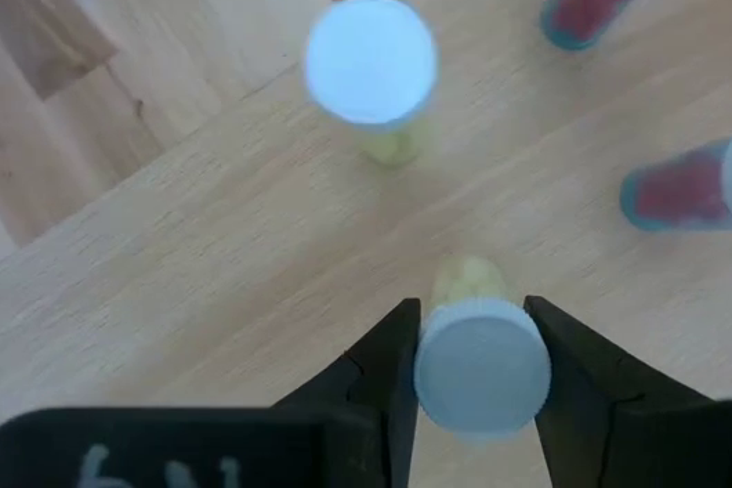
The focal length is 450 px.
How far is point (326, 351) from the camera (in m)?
0.149
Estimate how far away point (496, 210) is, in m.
0.150
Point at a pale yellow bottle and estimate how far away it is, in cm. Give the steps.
Position in the image: (372, 58)
Endpoints: (304, 71), (432, 86)
Apparent size = √((432 - 304)² + (86 - 71)²) = 129 px
Physical size ≈ 2.6 cm
Depth = focal length × physical size / apparent size = 450 × 2.6 / 129 = 9.1 cm
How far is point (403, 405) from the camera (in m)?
0.086
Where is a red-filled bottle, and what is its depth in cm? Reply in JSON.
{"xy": [590, 15], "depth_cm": 12.6}
